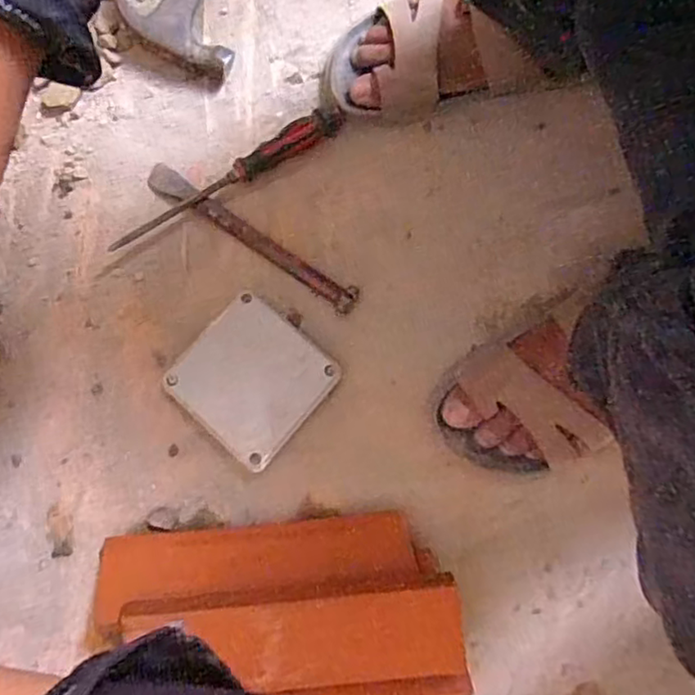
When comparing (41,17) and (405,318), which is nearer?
(41,17)

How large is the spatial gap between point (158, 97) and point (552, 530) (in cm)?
48.5

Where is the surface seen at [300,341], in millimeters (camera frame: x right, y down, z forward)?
(-40, -7, 515)

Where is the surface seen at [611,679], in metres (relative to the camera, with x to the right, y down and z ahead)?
(0.192, 0.242, 0.566)

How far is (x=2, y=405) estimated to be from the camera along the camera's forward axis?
1.626 ft

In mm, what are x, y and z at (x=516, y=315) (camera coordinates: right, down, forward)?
(135, -31, 550)

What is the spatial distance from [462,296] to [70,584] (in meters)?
0.391

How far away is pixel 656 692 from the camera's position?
1.859 feet

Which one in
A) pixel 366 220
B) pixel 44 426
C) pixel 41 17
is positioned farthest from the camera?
pixel 366 220

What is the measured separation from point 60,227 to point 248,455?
24.6cm

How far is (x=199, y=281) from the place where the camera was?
20.63 inches

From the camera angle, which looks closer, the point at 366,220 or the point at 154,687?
the point at 154,687

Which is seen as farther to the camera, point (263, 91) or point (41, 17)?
point (263, 91)

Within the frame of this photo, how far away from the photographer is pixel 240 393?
0.500 meters

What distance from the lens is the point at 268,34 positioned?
0.537 m

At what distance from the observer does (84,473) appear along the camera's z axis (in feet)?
1.668

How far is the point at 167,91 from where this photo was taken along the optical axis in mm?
521

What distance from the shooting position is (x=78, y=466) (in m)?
0.507

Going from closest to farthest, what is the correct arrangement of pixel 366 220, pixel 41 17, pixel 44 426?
pixel 41 17 → pixel 44 426 → pixel 366 220

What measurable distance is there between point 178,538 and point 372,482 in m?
0.158

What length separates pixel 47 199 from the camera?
0.503 metres

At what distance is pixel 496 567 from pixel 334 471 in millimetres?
144

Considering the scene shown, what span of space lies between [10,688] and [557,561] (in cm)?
46.0
